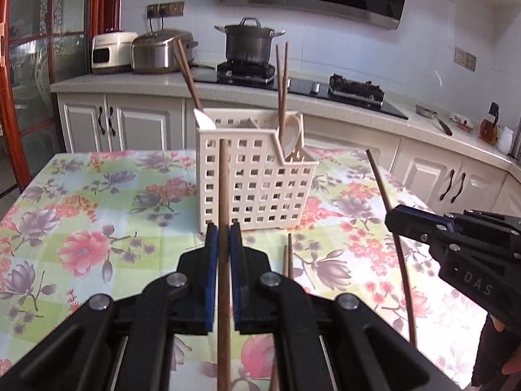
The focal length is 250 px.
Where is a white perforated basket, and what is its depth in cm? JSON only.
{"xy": [269, 185], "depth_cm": 30.2}
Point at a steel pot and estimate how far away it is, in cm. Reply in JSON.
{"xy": [248, 43], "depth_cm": 88.9}
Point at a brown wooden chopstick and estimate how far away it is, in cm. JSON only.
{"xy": [223, 354], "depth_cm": 9.2}
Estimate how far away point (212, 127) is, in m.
0.263
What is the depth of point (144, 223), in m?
0.338
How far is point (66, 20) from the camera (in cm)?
109.9
